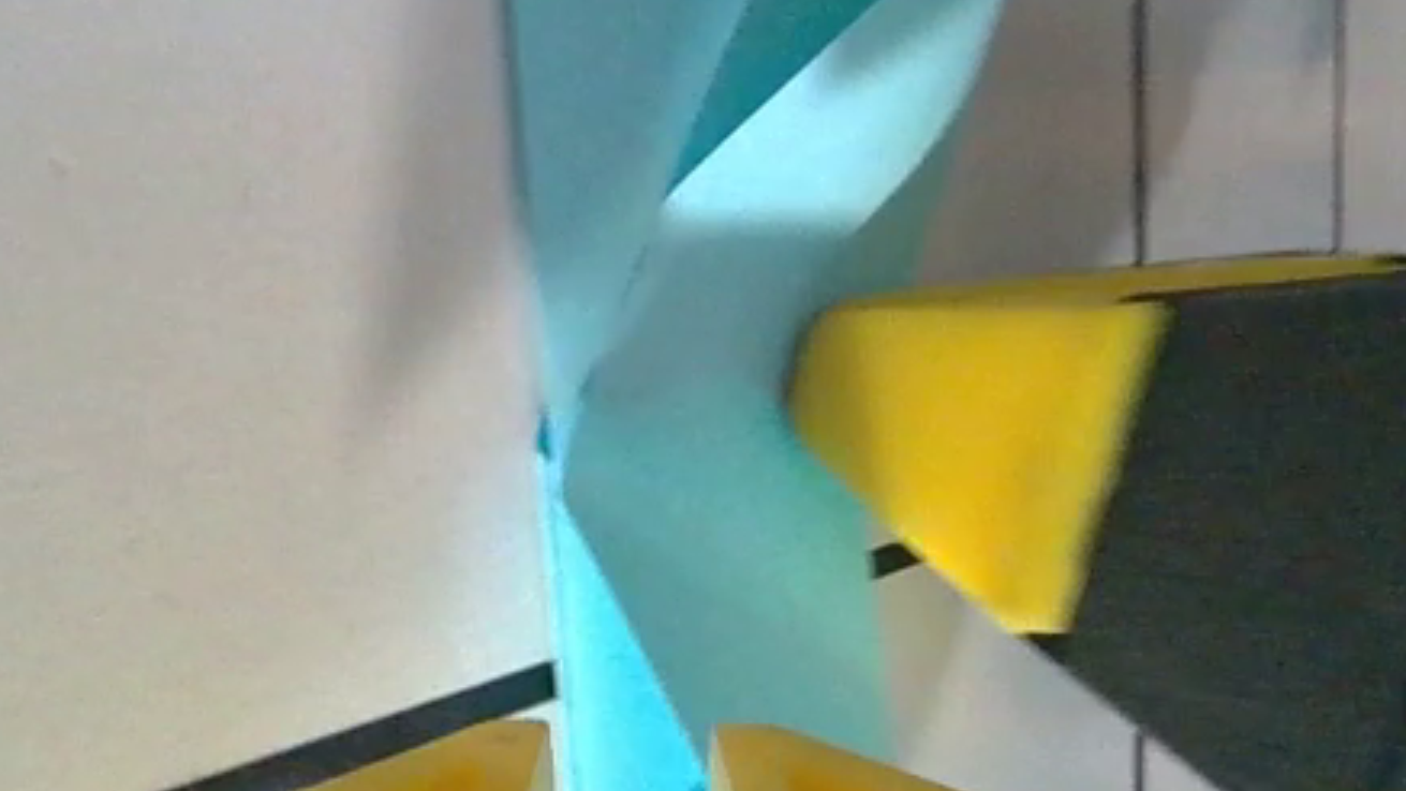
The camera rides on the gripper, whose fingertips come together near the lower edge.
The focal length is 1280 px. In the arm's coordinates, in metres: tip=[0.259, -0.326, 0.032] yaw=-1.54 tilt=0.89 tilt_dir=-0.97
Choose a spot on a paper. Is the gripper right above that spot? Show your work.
Paper: at (748, 24)
Spot straight below the gripper: (415, 701)
Offset right in the picture ≈ 0.043 m
Offset up in the picture ≈ 0.065 m
Picture right, in the arm's axes = (cos(yaw), sin(yaw)) = (cos(-1.54), sin(-1.54)) = (0.031, -1.000)
Picture up, in the arm's axes = (-sin(yaw), cos(yaw)) = (1.000, 0.031)
Move = offset right × picture right + offset up × picture up = 0.043 × (0.031, -1.000) + 0.065 × (1.000, 0.031) = (0.066, -0.041) m
New position = tip + move = (0.259, -0.326) + (0.066, -0.041) = (0.325, -0.367) m
Length of the move = √(0.066² + (-0.041)²) = 0.078 m
Lined up (within 0.02 m)? 0.078 ≥ 0.02, so no
